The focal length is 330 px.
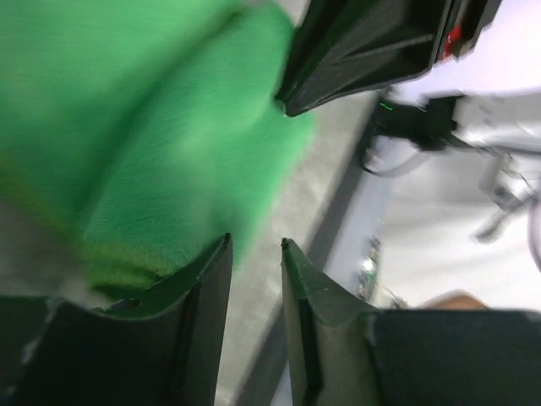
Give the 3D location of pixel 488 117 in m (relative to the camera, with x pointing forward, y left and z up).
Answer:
(0.448, -0.300, 0.119)

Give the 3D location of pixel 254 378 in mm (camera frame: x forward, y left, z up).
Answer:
(351, 15, -185)

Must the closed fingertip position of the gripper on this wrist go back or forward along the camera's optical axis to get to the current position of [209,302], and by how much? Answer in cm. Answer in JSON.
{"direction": "back", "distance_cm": 5.7}

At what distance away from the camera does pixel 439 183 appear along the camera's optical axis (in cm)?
92.3

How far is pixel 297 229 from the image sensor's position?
370 mm

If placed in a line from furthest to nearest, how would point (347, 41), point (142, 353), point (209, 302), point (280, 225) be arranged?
point (280, 225)
point (347, 41)
point (209, 302)
point (142, 353)

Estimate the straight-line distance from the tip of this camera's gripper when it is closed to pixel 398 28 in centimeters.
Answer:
12.0

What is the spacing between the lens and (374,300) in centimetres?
100.2

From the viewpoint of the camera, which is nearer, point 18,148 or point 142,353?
point 142,353

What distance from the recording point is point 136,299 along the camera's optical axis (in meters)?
0.08

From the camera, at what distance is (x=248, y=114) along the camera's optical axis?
0.16m

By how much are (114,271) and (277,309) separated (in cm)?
27.3

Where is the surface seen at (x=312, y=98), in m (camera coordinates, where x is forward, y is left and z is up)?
(0.172, -0.022, 0.055)

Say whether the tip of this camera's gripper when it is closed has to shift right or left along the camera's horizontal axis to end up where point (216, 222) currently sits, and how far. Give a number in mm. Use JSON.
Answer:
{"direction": "left", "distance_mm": 18}

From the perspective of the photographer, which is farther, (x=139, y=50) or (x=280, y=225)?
(x=280, y=225)

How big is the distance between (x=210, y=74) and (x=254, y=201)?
0.07 meters

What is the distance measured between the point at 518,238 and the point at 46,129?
1.09m

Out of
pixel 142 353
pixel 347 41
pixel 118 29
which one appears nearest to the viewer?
pixel 142 353

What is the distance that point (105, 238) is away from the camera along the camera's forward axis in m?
0.12

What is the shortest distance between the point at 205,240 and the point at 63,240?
0.183 ft

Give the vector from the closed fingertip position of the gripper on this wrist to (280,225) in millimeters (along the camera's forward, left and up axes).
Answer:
(174, -17, -2)

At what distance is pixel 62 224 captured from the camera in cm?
12.4

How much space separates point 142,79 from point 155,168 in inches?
1.46

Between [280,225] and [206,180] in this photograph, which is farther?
[280,225]

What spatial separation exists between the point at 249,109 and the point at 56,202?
0.303 ft

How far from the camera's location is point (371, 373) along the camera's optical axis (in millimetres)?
31

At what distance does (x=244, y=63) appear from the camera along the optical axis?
159 millimetres
